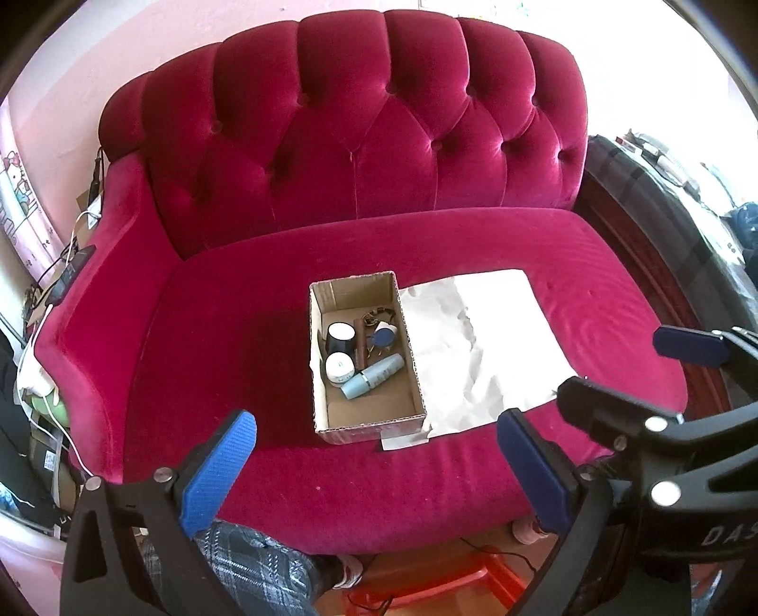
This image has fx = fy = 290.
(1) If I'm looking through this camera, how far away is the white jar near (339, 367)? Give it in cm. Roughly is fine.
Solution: Approx. 35 centimetres
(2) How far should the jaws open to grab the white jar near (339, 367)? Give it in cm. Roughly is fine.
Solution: Approx. 4 centimetres
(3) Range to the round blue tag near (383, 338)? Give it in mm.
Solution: Approx. 377 millimetres
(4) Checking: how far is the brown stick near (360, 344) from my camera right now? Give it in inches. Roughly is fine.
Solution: Approx. 15 inches
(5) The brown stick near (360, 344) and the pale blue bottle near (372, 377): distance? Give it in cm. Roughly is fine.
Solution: Approx. 5 centimetres
